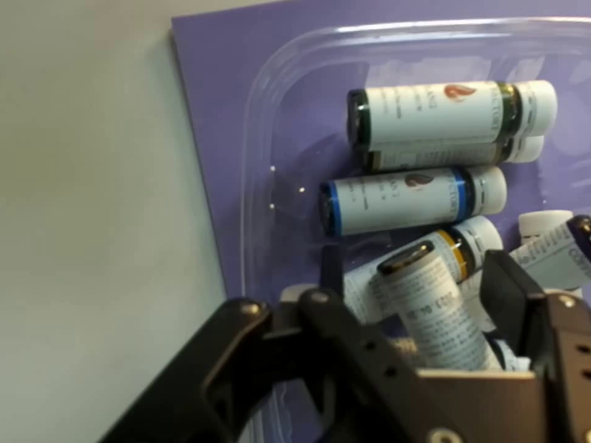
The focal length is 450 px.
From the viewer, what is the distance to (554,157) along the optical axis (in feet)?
0.670

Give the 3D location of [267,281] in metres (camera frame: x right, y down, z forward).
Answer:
(-0.012, 0.027, 0.201)

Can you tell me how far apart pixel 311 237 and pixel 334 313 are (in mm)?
89

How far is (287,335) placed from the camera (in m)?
0.116

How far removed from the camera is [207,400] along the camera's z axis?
87 millimetres

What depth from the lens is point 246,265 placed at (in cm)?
20.2

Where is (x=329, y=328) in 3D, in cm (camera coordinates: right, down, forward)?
(0.8, 2.5, 10.3)

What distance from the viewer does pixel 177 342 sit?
0.200m

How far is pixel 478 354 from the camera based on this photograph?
16.2 centimetres

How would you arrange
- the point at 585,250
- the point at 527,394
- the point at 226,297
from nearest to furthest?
1. the point at 527,394
2. the point at 585,250
3. the point at 226,297

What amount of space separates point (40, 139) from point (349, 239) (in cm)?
14.2

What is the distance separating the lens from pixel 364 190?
7.01 inches

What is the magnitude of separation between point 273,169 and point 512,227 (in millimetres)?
113

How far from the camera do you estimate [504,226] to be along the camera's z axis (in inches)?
7.93

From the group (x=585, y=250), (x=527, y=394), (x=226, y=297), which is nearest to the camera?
(x=527, y=394)

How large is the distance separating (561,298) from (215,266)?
136 mm

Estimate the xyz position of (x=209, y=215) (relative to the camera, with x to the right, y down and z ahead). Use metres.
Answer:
(-0.038, -0.003, 0.204)

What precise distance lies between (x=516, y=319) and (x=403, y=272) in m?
0.041

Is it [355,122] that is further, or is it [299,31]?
[299,31]

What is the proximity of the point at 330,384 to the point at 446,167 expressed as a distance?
11.4cm

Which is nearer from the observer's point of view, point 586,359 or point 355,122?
point 586,359

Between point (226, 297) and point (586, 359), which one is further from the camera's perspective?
point (226, 297)

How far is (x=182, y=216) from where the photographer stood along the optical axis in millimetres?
205
